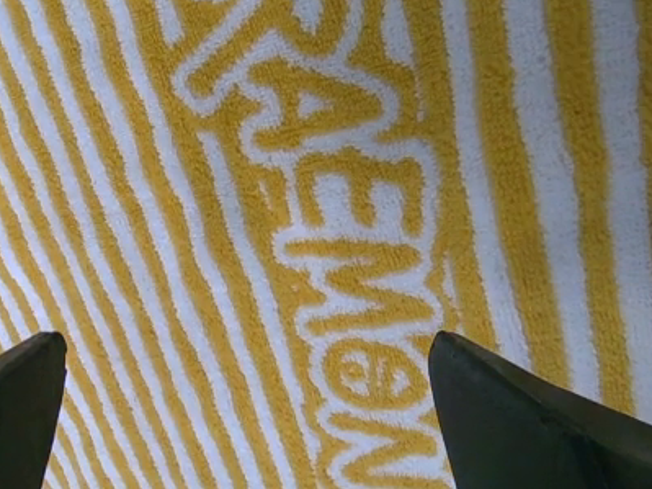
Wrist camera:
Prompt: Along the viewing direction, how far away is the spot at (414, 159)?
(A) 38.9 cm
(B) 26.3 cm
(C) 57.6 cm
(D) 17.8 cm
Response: D

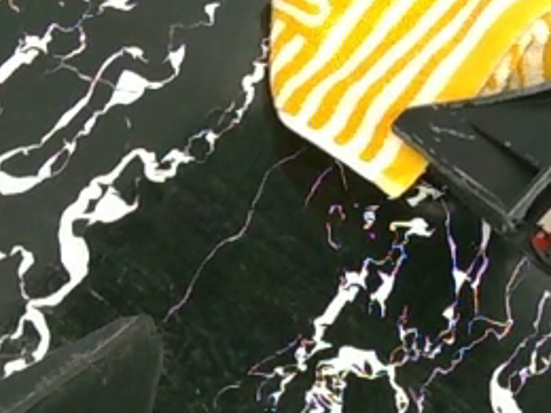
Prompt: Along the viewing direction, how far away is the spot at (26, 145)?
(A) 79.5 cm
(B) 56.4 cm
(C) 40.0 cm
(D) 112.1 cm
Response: C

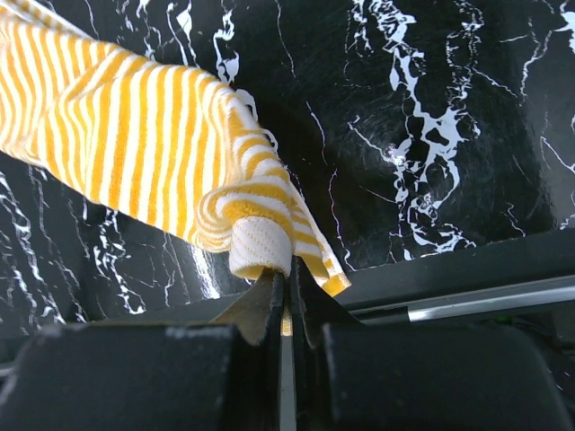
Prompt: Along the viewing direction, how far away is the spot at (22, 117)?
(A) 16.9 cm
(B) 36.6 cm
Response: B

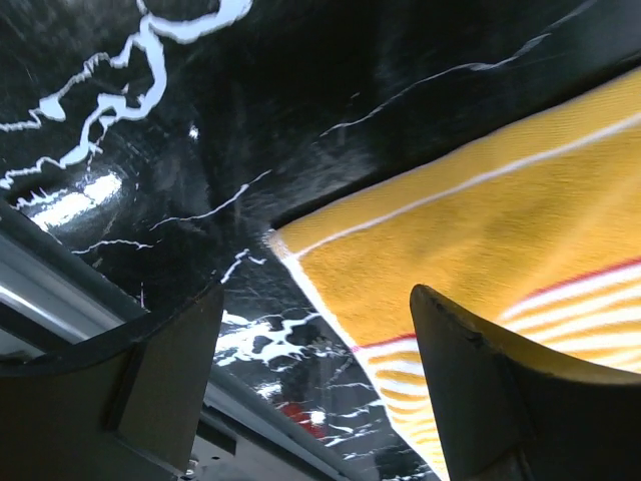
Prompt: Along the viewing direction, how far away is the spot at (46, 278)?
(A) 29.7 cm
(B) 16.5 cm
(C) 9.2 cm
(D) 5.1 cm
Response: B

